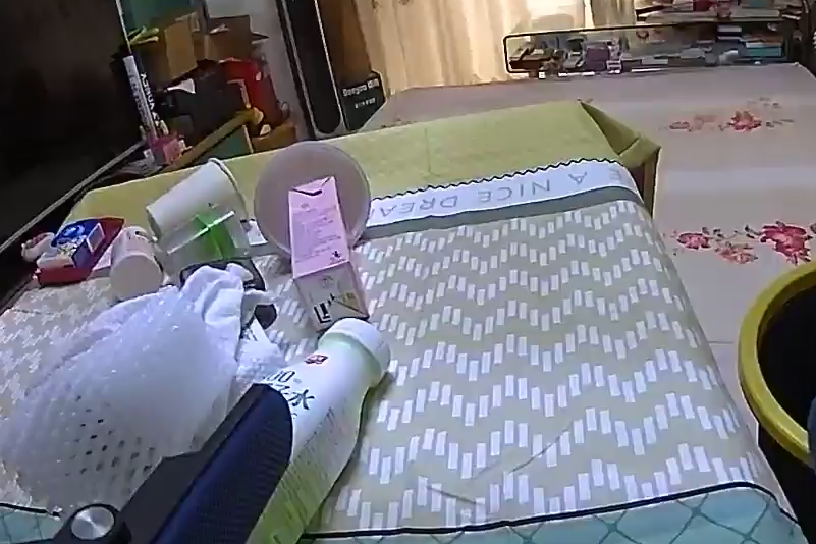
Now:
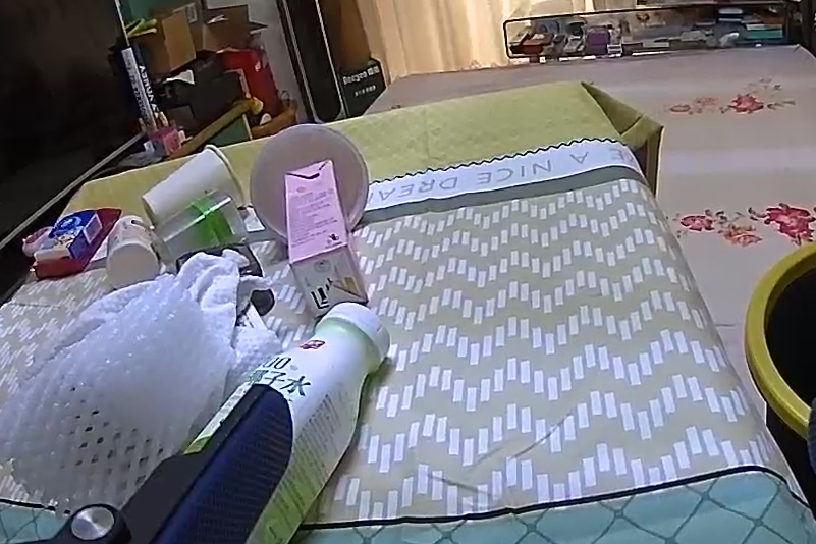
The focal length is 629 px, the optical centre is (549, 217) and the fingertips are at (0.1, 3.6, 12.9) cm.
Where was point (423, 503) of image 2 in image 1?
[422, 515]
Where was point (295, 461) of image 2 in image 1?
[298, 468]
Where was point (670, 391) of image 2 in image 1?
[663, 409]
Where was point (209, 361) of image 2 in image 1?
[213, 372]
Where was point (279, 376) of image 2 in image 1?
[283, 389]
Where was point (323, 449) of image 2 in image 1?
[325, 461]
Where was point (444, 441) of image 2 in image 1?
[443, 455]
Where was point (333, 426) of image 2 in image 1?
[336, 439]
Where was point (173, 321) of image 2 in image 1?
[177, 333]
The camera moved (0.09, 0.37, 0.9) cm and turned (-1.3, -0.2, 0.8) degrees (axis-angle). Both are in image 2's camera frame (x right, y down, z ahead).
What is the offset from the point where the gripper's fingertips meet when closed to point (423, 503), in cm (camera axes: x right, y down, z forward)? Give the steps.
Same point in image 1: (422, 515)
Lens distortion: too large to triangulate
Estimated depth ≈ 25.8 cm
Right of the camera ≈ -5.7 cm
Down from the camera ≈ 12.9 cm
From the fingertips = (right, down, depth) - fingertips = (-5.7, 12.9, 25.8) - (0.1, 3.6, 12.9) = (-5.8, 9.3, 12.9) cm
Between the fingers? no
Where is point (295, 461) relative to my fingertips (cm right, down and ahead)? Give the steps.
Same point in image 1: (298, 468)
Lens distortion: large, but it has little effect on this depth
Corrected for the turn = (298, 468) rotated by (1.3, 0.2, -0.8) degrees = (306, 455)
Parallax in x = 306 - 295 = 11 px
Pixels from centre = 306 - 549 = -243 px
Depth = (focal length × move right - pixels from centre × move ahead) / parallax = (629 × 0.09 - (-243) × 0.9) / 11 = (56.61 - (-218.7)) / 11 = 275.31 / 11 = 25.0 cm
Right of the camera ≈ -11.4 cm
Down from the camera ≈ 11.0 cm
From the fingertips = (right, down, depth) - fingertips = (-11.4, 11.0, 25.0) - (0.1, 3.6, 12.9) = (-11.5, 7.4, 12.1) cm
Between the fingers? no
